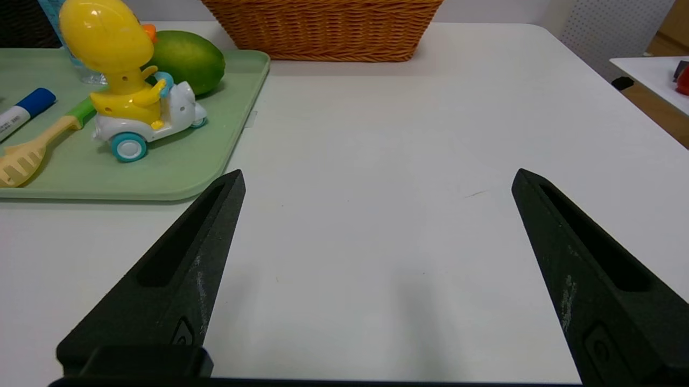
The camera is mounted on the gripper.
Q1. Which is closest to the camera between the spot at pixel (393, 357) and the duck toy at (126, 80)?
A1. The spot at pixel (393, 357)

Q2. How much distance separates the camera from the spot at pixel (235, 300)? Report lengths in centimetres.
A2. 19.2 centimetres

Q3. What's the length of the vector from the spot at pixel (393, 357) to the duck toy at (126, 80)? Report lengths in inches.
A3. 10.4 inches

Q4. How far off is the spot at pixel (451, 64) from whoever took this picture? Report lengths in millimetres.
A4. 456 millimetres

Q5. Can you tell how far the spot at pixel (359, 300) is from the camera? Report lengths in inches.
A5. 7.6 inches

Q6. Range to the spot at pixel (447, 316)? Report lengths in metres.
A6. 0.186 metres

